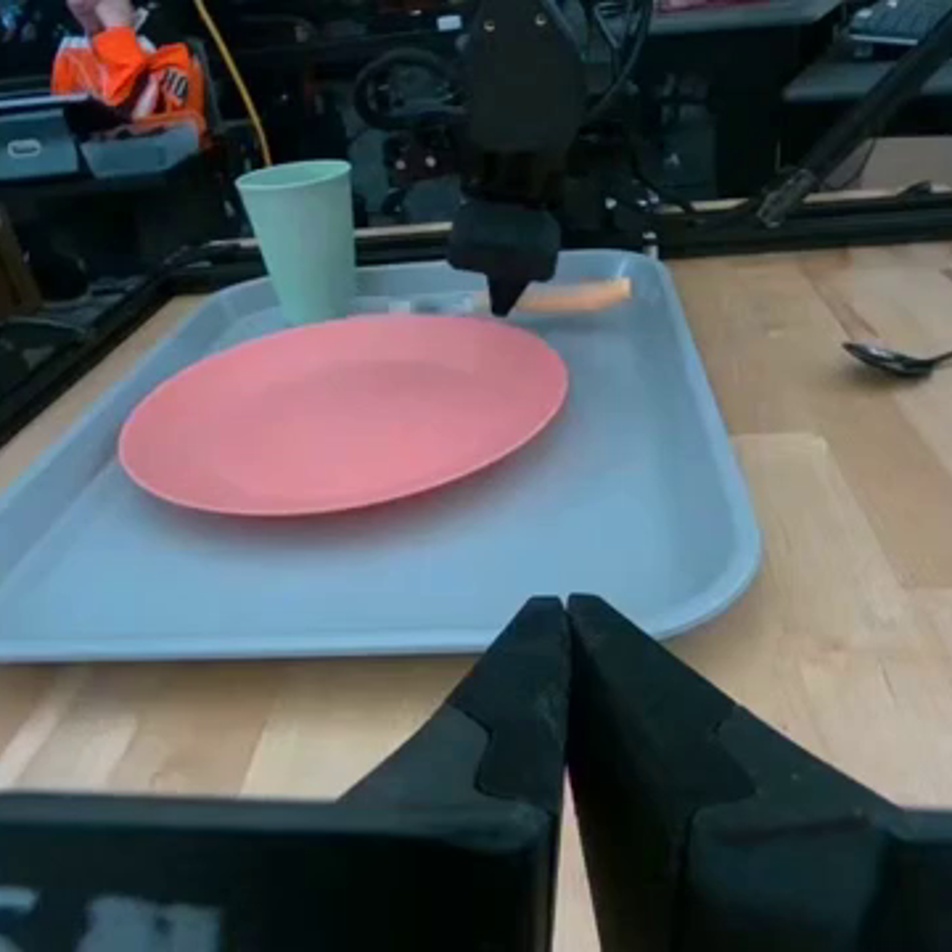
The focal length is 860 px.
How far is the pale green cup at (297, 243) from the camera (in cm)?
61.7
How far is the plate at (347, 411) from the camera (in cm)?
45.4
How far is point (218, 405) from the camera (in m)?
0.51
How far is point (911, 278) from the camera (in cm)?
62.2
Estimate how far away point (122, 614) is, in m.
0.36
